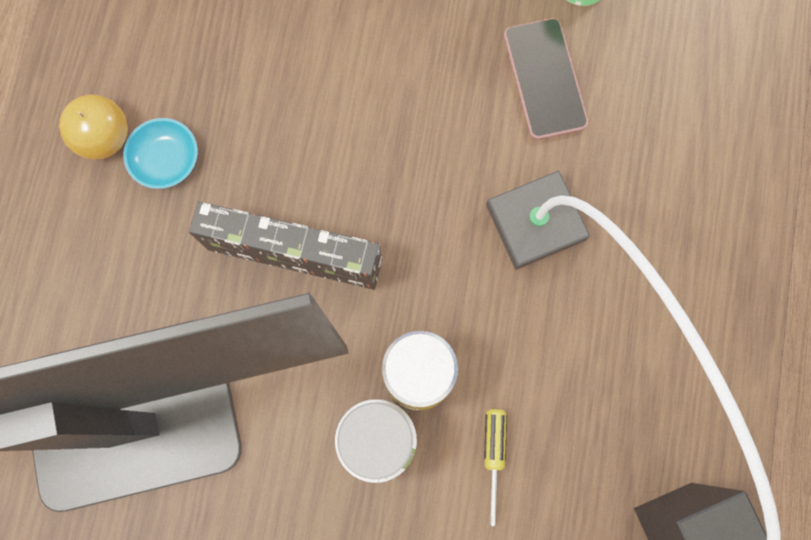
Tell me the distance between the camera and the bowl at column 160, row 153.
98.1 cm
Tell me the distance between the camera and pixel column 501, row 440.
89.7 cm
Tell me the distance between the camera and the screwdriver at column 495, row 450.
89.5 cm
Tell me the distance between the camera and the box at column 286, row 245.
87.1 cm
Tell me the distance between the camera and the phone at column 545, row 78.
99.1 cm
Tell me the distance between the camera and pixel column 792, row 469.
158.4 cm
How far would I have to move to get from the phone at column 545, row 78 to the box at column 286, row 245 in a straight line?
36.8 cm
Where along the depth axis is pixel column 3, row 456, counting from the camera?
91.9 cm
